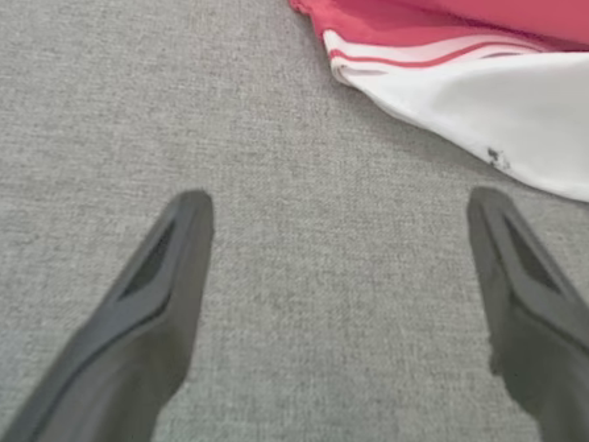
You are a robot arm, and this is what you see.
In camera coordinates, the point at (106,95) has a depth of 18.6 centimetres.
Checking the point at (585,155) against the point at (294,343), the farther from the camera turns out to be the point at (585,155).
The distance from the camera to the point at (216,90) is 19.5 centimetres.
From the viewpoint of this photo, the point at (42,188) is 16.2 centimetres away.
